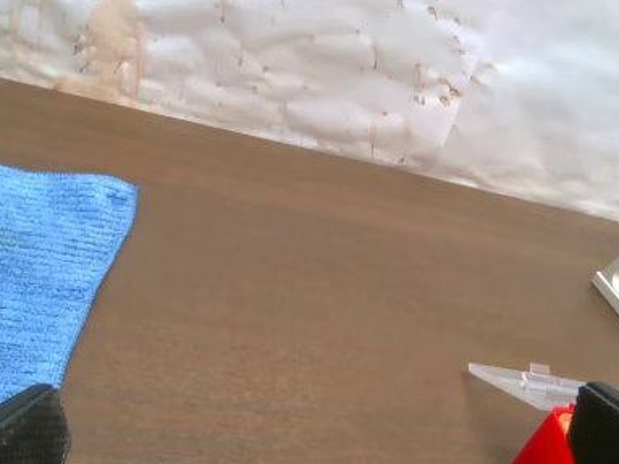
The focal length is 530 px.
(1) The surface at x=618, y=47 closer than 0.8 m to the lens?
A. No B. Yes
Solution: B
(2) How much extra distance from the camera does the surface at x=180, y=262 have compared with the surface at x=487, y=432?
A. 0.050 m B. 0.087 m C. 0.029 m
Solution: A
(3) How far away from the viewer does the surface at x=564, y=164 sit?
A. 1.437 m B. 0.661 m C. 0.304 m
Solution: B
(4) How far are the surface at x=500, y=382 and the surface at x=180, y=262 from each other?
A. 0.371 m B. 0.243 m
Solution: B
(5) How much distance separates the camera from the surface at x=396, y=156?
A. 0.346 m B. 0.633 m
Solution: B
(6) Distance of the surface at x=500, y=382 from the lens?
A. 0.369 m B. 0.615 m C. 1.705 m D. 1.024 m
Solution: A
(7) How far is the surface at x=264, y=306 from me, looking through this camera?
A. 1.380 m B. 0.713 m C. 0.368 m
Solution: C
